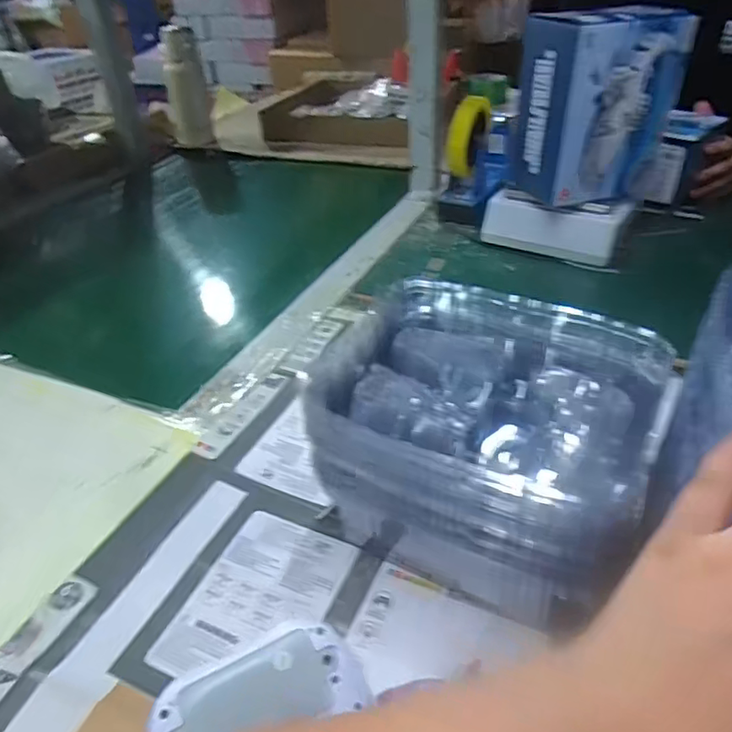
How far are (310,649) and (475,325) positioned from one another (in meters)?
0.254

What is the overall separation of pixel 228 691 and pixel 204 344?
1404mm

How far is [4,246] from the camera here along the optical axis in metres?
1.103

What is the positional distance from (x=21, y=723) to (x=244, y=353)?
1.235ft

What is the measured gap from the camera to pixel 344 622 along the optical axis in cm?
38.1

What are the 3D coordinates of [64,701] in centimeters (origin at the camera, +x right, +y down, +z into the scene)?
(-17.8, 19.8, 34.5)

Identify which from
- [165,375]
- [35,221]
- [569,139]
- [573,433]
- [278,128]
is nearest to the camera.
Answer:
[573,433]

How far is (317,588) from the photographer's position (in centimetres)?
40.4

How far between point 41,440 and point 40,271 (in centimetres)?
80.5

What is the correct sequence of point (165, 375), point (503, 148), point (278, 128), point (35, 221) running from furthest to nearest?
point (165, 375) → point (278, 128) → point (35, 221) → point (503, 148)

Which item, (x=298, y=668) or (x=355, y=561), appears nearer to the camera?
(x=298, y=668)

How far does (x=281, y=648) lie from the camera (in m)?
0.315

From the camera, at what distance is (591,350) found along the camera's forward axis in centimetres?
40.6

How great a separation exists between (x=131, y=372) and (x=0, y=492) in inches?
39.18

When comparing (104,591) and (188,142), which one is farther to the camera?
(188,142)

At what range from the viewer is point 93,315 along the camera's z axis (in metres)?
1.340

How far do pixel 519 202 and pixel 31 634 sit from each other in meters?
0.701

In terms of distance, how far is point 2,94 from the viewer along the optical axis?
1114 mm

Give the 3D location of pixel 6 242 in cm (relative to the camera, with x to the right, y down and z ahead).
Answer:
(-67.8, -23.3, 110.2)

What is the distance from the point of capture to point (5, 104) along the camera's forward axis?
112.8 cm

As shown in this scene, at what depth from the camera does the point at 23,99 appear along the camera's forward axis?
1167 mm

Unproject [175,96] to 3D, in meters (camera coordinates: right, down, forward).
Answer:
(-0.395, -0.560, 1.215)

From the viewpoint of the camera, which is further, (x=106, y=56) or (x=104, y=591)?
(x=106, y=56)
